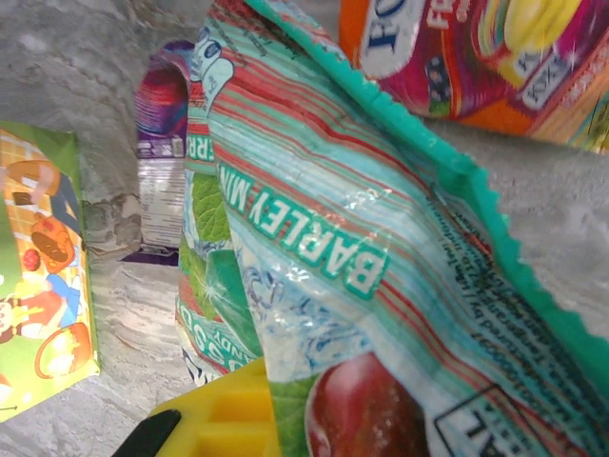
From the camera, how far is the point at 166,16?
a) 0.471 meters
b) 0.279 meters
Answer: b
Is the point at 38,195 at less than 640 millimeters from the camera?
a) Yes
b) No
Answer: a
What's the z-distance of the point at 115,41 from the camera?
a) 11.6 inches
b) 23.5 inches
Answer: a
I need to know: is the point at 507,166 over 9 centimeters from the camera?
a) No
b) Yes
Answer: b
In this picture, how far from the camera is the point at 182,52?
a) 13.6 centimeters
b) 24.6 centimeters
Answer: b
